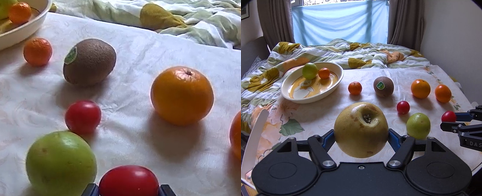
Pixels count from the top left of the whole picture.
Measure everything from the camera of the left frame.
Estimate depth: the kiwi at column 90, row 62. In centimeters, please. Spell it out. twenty-seven centimetres
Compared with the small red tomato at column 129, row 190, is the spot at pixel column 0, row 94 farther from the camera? yes
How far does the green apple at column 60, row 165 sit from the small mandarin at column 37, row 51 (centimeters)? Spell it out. eighteen centimetres
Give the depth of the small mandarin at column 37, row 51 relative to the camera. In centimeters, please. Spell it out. thirty-one centimetres
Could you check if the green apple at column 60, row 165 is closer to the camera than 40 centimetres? yes
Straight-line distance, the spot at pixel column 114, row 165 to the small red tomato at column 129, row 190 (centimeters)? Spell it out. nine centimetres
